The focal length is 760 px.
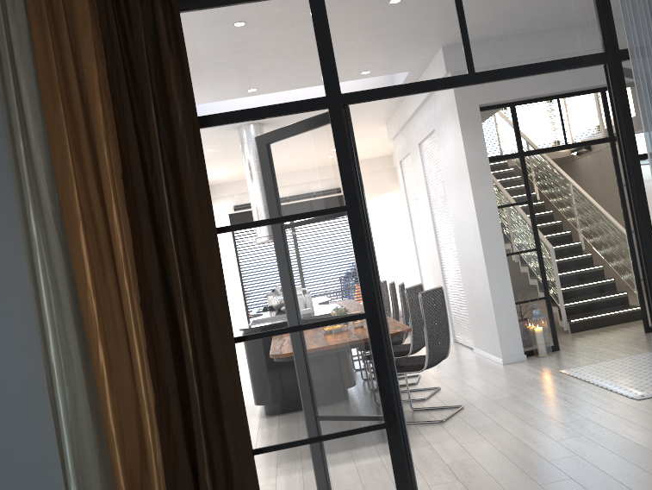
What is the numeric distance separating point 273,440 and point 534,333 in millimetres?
4938

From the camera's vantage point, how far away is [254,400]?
3558 mm

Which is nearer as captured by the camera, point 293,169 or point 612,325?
point 293,169

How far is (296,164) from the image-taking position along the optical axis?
360 centimetres

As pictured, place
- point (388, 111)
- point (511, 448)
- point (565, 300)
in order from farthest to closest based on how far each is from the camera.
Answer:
1. point (388, 111)
2. point (565, 300)
3. point (511, 448)

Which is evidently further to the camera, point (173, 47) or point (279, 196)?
point (279, 196)

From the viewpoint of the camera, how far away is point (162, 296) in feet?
10.6

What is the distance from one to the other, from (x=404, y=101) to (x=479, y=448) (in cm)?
630

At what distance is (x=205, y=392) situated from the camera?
3.21 meters

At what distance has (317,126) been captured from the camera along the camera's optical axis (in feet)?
11.8

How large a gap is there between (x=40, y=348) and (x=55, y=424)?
1.07 ft

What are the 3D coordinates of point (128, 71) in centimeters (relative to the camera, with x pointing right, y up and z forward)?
(-84, 74, 330)

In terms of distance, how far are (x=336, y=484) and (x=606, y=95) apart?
614 cm

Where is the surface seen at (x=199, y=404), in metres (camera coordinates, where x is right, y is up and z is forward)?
(-0.52, -0.65, 3.17)

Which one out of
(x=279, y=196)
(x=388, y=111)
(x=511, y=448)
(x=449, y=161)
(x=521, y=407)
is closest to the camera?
(x=279, y=196)

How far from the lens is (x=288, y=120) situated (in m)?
3.60

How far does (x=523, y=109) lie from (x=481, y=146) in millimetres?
702

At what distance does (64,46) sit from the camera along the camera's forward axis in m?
3.27

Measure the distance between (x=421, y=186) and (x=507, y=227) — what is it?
8.43ft

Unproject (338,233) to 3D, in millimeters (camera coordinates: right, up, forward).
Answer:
(58, 55, 3601)

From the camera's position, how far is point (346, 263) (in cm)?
360

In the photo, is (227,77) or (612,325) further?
(612,325)

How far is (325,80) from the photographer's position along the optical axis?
3.61m
